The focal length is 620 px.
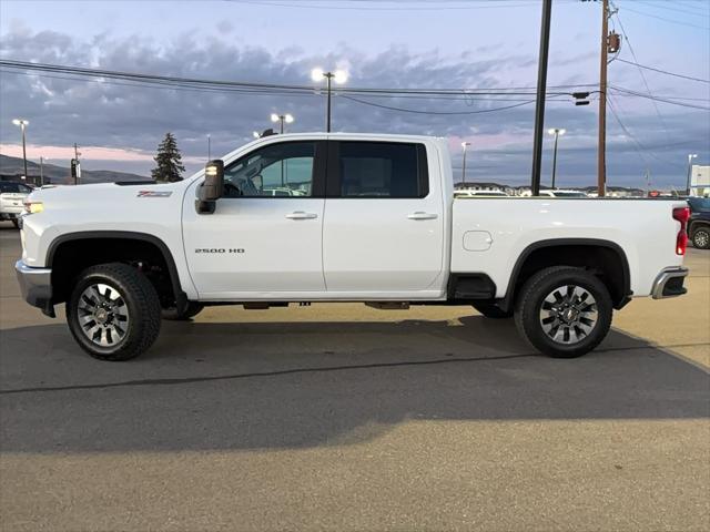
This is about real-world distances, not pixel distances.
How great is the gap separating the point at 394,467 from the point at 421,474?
0.56 feet

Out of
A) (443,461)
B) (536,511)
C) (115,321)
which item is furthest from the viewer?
(115,321)

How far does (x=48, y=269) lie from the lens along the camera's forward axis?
554 centimetres

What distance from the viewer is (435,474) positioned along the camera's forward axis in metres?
3.52

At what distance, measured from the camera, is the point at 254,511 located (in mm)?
3107

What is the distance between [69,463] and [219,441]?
0.87 m

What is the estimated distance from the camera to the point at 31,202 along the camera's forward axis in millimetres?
5543

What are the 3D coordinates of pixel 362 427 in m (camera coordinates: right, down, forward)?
(0.05, 1.10, 4.21)

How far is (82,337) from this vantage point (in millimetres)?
5656

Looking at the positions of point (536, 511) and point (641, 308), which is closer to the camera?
point (536, 511)

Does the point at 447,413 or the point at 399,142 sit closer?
the point at 447,413

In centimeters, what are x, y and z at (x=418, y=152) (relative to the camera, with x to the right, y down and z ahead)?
(61, -108, 589)

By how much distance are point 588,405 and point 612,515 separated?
169 centimetres

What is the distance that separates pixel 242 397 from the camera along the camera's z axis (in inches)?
188

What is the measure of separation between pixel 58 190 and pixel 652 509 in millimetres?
5225

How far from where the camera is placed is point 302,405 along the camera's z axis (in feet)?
15.2

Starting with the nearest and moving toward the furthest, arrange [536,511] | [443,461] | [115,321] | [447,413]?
1. [536,511]
2. [443,461]
3. [447,413]
4. [115,321]

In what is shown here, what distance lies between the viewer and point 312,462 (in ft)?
12.0

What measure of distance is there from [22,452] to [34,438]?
0.21 metres

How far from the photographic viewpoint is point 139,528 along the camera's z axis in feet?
9.68

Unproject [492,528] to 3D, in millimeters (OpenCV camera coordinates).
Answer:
(658, 1261, 2982)

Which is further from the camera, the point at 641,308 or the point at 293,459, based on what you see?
the point at 641,308

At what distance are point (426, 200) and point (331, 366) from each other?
1754 millimetres
